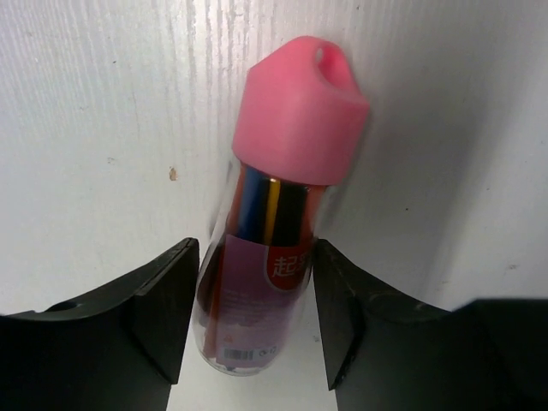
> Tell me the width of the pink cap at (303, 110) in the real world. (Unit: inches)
About 1.6 inches across.
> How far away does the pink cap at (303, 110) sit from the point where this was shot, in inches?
About 4.0 inches from the camera.
